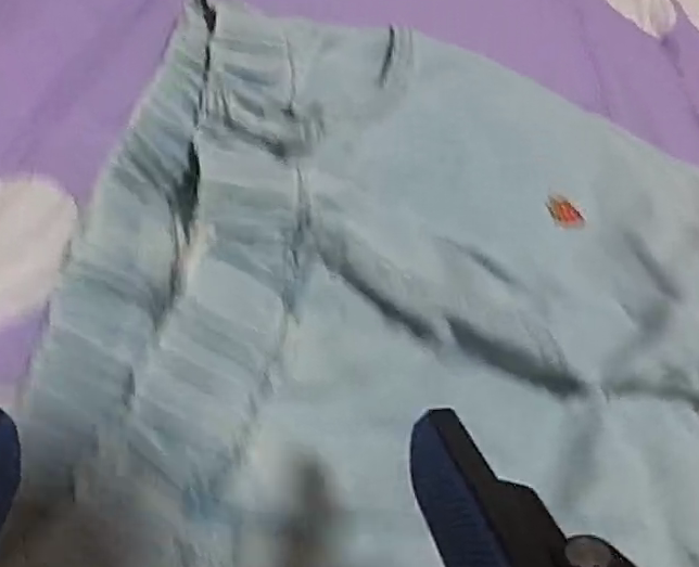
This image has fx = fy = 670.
What distance is pixel (399, 351) from the camera at in cm? It's roughly 19.3 cm from the lens.
How far are pixel (622, 519) and pixel (76, 399) from each other in cm? That's roughly 17.0 cm.
How far off is pixel (522, 338) from pixel (399, 351) in cm? I'd say 4.2 cm.
